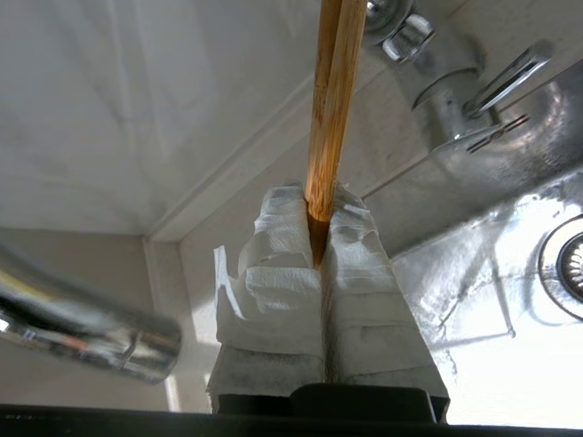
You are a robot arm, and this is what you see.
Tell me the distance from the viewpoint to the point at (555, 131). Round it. 36 cm.
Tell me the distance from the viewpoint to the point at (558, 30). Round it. 27 cm.
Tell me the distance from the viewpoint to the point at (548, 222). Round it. 44 cm.
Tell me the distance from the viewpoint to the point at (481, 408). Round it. 47 cm.
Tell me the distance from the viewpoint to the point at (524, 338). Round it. 44 cm.
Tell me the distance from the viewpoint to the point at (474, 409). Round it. 47 cm.
